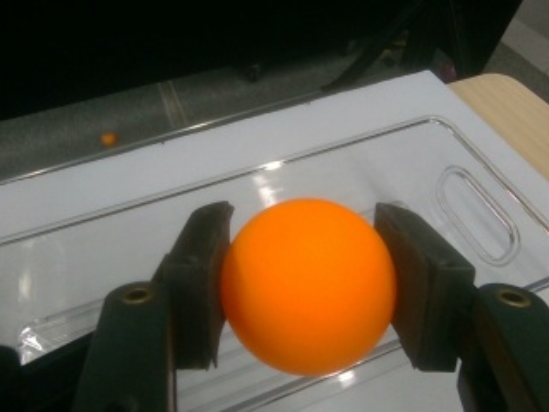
The spot at pixel column 306, row 115 or the spot at pixel column 539, row 81, farther from camera?
The spot at pixel column 539, row 81

Distance from camera to the spot at pixel column 472, row 139 minus distance to the spot at pixel column 98, row 268: what is it? A rough figure will do. Spell it out.
Seventy-three millimetres

I need to know: is the spot at pixel column 325, row 105 nearer the camera than the spot at pixel column 443, row 302 is? (Y/N)
N

Let me know the depth of the spot at pixel column 263, row 76. A rough figure will do. Spell it out.
One thousand three hundred ninety-eight millimetres

